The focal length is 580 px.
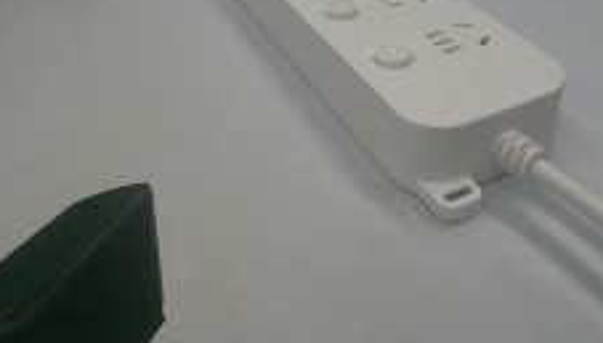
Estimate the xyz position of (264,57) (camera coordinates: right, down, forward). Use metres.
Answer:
(-0.017, -0.054, 0.277)

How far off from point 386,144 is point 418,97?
0.020m

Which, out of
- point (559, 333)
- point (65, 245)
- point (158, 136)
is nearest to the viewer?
point (65, 245)

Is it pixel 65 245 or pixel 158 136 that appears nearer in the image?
pixel 65 245

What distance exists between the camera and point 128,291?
0.272 feet

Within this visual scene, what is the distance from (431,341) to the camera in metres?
0.160

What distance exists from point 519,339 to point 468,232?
0.134 ft

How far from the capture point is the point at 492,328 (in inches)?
6.35

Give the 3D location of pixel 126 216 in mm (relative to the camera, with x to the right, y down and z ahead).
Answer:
(-25, 6, 84)

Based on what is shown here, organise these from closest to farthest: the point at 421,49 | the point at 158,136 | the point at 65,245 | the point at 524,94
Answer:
the point at 65,245 → the point at 524,94 → the point at 421,49 → the point at 158,136

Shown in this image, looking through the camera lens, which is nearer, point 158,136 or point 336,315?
point 336,315

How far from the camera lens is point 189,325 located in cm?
17.0

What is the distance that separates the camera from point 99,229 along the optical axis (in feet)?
0.259

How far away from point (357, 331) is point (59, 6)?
26.0cm

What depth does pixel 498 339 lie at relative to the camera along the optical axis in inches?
6.25

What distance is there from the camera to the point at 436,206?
18.9 centimetres

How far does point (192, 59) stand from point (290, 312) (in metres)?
0.151

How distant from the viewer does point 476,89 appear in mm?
193

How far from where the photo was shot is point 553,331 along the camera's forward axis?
0.522 feet

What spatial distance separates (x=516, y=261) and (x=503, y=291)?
0.042ft

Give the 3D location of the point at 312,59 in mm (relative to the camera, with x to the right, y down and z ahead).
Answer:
(5, -47, 243)

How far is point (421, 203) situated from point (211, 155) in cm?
8.3

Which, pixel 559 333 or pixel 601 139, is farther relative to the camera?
pixel 601 139
